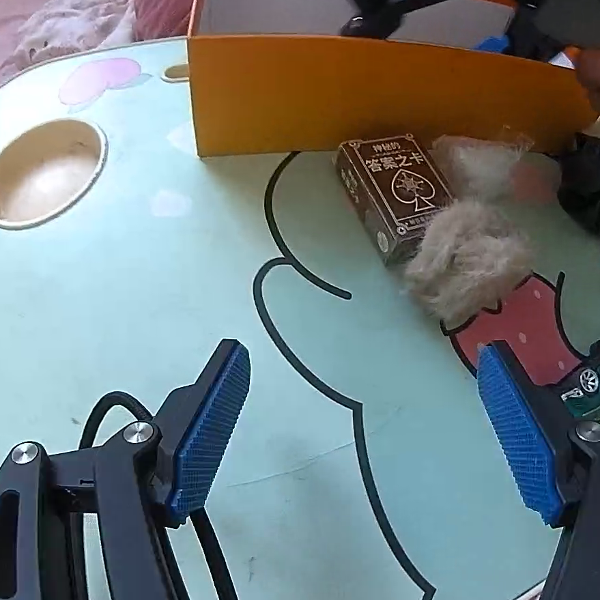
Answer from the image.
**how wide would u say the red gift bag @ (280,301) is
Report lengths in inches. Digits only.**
red gift bag not found

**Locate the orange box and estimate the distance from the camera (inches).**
(363,98), 7.4 in

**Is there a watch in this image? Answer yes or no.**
no

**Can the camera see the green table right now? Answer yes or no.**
yes

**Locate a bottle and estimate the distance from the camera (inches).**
not in frame

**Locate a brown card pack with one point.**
(394,187)

